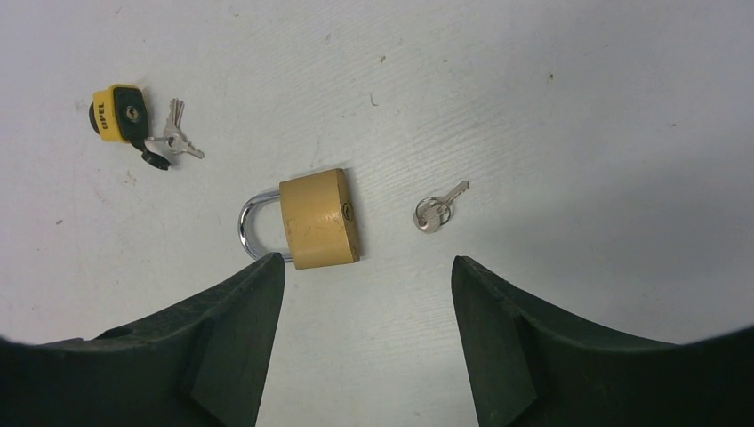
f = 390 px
left or right from the fingertips to the steel shackle at pixel (243, 224) = Left.
the steel shackle at pixel (243, 224) forward separation from fingertips along the gripper's pointing direction = 11.1 cm.
